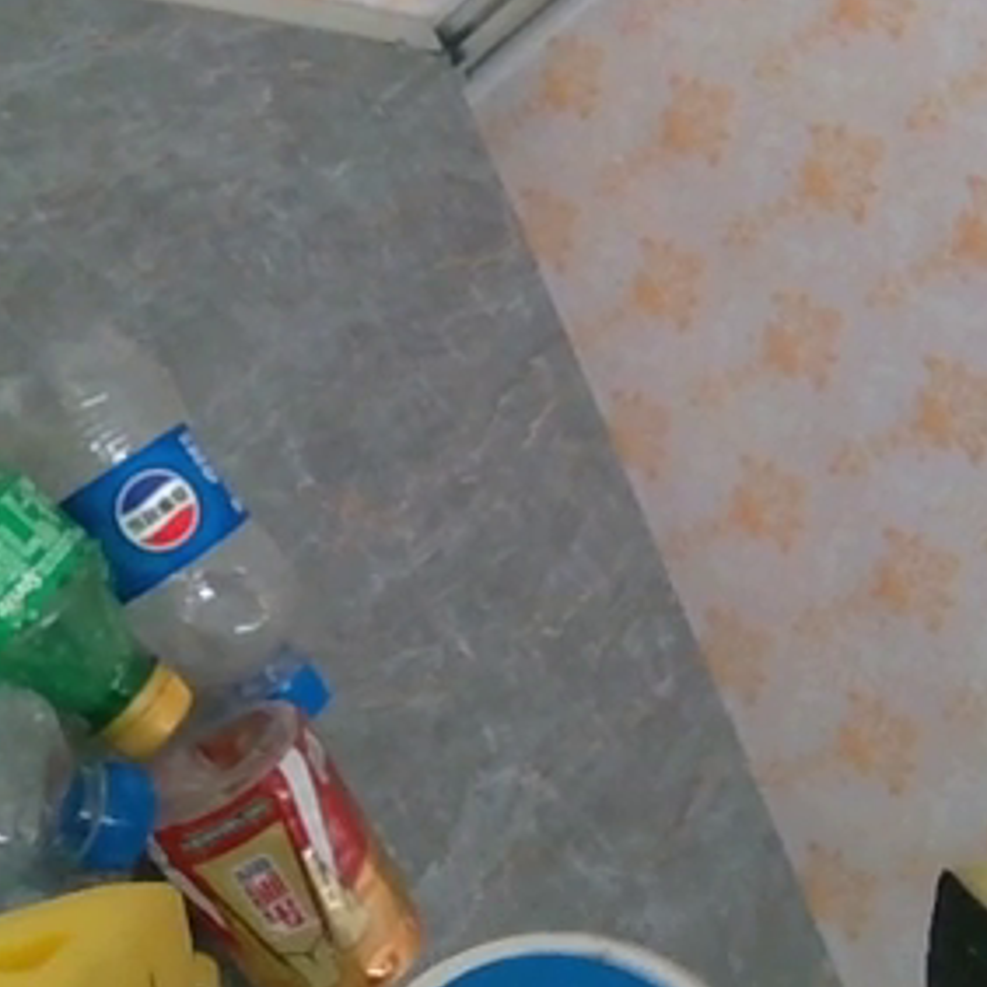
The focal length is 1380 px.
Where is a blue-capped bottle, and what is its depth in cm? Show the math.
Pixel: (89, 418)
Opposite edges: (39, 352), (306, 711)
Size in the image = sqrt((306 - 39)^2 + (711 - 352)^2) = 447 px
Physical size: about 15.4 cm
Depth = focal length * physical size / size in the image = 1380 * 15.4 / 447 = 47.5 cm
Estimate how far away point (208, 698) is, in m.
0.469
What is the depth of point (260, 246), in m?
0.629
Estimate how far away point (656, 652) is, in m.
0.705
